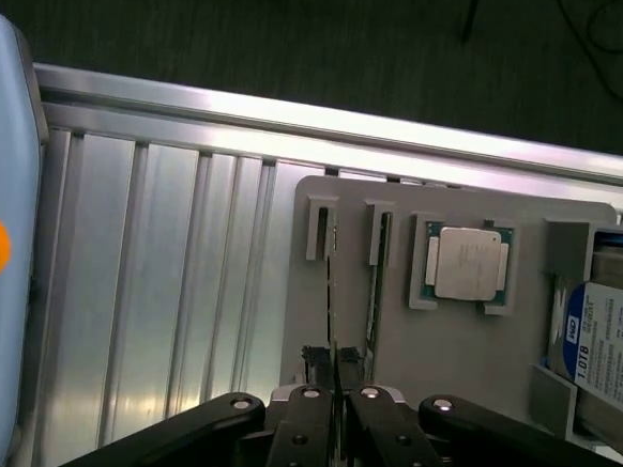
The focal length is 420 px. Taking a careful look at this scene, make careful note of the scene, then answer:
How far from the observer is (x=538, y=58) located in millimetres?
1120

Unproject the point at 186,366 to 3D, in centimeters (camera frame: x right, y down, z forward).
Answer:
(-7.9, 8.4, 26.8)

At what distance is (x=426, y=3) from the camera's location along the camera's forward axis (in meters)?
1.099

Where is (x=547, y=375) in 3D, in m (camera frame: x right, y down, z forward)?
(0.142, 0.086, 0.252)

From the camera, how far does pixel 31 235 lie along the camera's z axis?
22.4cm

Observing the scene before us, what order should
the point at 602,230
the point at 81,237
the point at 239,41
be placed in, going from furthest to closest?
1. the point at 239,41
2. the point at 81,237
3. the point at 602,230

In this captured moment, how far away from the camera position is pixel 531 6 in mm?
1116

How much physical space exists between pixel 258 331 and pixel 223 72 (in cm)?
95.4

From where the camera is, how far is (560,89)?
112.4 centimetres

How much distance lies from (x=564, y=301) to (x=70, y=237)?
0.304m

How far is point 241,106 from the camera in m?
0.261

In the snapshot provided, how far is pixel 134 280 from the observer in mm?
263

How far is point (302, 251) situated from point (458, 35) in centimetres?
107.7

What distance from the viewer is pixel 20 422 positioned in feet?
0.867

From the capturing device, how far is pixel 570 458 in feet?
0.258

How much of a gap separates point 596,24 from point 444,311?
1270 millimetres

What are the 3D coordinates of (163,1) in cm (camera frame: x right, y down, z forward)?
(-37.7, -59.1, 106.1)

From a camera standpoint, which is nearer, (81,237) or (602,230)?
(602,230)

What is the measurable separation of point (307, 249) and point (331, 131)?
0.077 m

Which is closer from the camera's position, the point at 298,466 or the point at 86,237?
the point at 298,466

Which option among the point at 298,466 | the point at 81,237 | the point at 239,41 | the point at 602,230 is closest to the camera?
the point at 298,466

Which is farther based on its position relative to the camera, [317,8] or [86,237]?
[317,8]

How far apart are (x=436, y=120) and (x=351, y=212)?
942 millimetres
